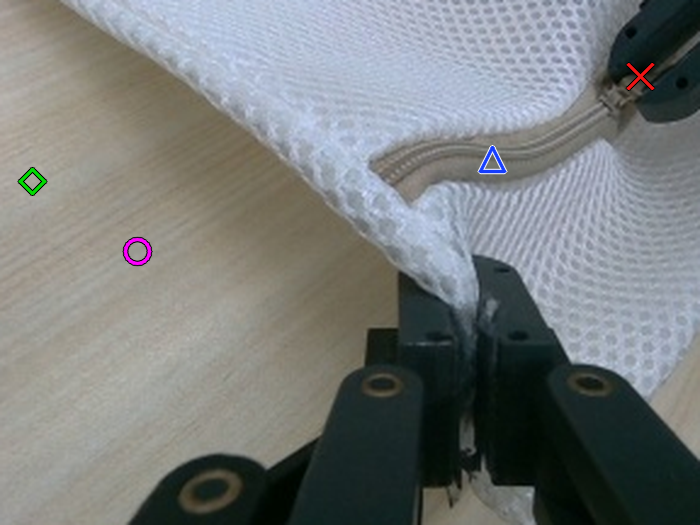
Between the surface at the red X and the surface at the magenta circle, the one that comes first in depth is the surface at the magenta circle.
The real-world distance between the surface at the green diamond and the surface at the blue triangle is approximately 11 cm.
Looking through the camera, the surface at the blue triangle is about 14 cm away.
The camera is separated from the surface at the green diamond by 14 cm.
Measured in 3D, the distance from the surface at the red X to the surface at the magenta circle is 15 cm.
